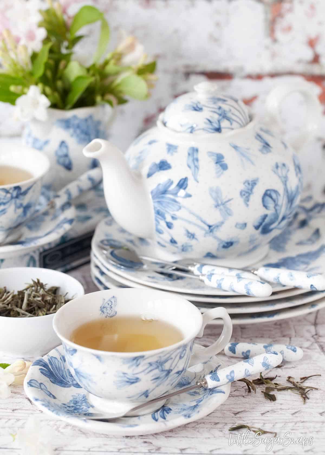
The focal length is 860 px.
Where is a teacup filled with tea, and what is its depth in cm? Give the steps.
Location: (133, 343)
Edge pixels: (64, 350), (230, 333)
Apparent span = sqrt((230 - 64)^2 + (350 - 333)^2) = 167 px
Actual span ≈ 12.3 cm
Depth = focal length * actual span / apparent span = 860 * 12.3 / 167 = 63.3 cm
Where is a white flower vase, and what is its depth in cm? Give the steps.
Location: (68, 140)
Edge pixels: (44, 184), (105, 104)
Apparent span = sqrt((105 - 44)^2 + (184 - 104)^2) = 101 px
Actual span ≈ 10.3 cm
Depth = focal length * actual span / apparent span = 860 * 10.3 / 101 = 87.7 cm
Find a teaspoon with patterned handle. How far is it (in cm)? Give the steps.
Location: (205, 382)
Edge pixels: (77, 415), (281, 357)
Apparent span = sqrt((281 - 77)^2 + (415 - 357)^2) = 212 px
Actual span ≈ 15.7 cm
Depth = focal length * actual span / apparent span = 860 * 15.7 / 212 = 63.7 cm
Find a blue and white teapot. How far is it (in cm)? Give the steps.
Location: (207, 178)
Edge pixels: (109, 205), (316, 127)
Apparent span = sqrt((316 - 109)^2 + (205 - 127)^2) = 221 px
Actual span ≈ 19.2 cm
Depth = focal length * actual span / apparent span = 860 * 19.2 / 221 = 74.7 cm
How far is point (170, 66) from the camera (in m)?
0.96
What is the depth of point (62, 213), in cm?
83.3
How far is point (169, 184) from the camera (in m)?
0.73
